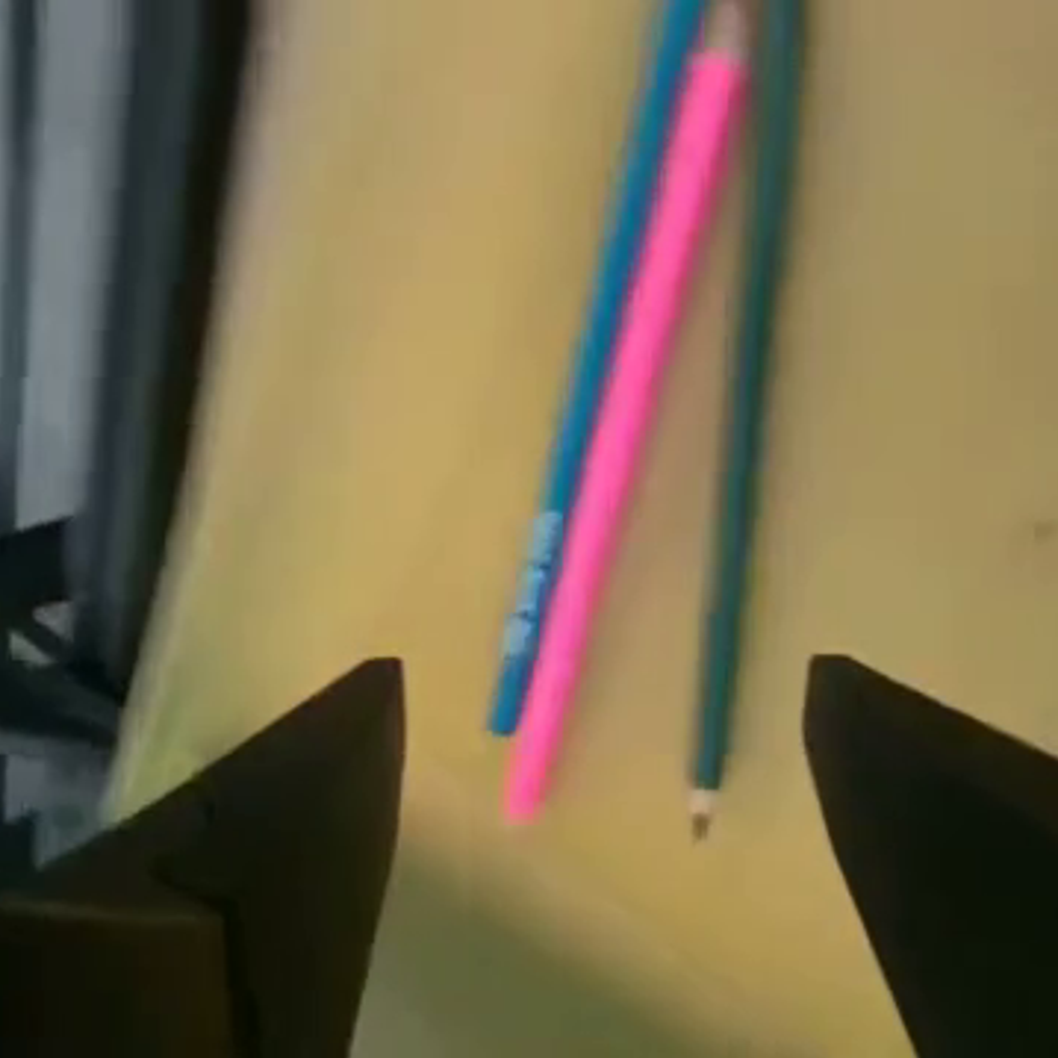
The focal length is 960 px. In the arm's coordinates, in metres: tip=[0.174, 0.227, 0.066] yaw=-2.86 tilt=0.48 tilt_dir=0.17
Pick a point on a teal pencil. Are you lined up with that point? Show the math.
Teal pencil: at (788, 86)
Spot straight below the gripper: (774, 532)
Offset right in the image ≈ -0.002 m
Offset up in the image ≈ 0.075 m
Image right, in the arm's axes = (cos(yaw), sin(yaw)) = (cos(-2.86), sin(-2.86)) = (-0.961, -0.278)
Image up, in the arm's axes = (-sin(yaw), cos(yaw)) = (0.278, -0.961)
Move = offset right × image right + offset up × image up = -0.002 × (-0.961, -0.278) + 0.075 × (0.278, -0.961) = (0.023, -0.072) m
Goal = tip + move = (0.174, 0.227) + (0.023, -0.072) = (0.197, 0.155) m
Distance to move = √(0.023² + (-0.072)²) = 0.076 m
Lined up (within 0.02 m)? 0.076 ≥ 0.02, so no
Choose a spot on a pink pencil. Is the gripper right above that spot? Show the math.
Pink pencil: at (714, 75)
Spot straight below the gripper: (774, 532)
Offset right in the image ≈ -0.013 m
Offset up in the image ≈ 0.077 m
Image right, in the arm's axes = (cos(yaw), sin(yaw)) = (cos(-2.86), sin(-2.86)) = (-0.961, -0.278)
Image up, in the arm's axes = (-sin(yaw), cos(yaw)) = (0.278, -0.961)
Move = offset right × image right + offset up × image up = -0.013 × (-0.961, -0.278) + 0.077 × (0.278, -0.961) = (0.034, -0.070) m
Goal = tip + move = (0.174, 0.227) + (0.034, -0.070) = (0.208, 0.157) m
Distance to move = √(0.034² + (-0.070)²) = 0.078 m
Lined up (within 0.02 m)? 0.078 ≥ 0.02, so no
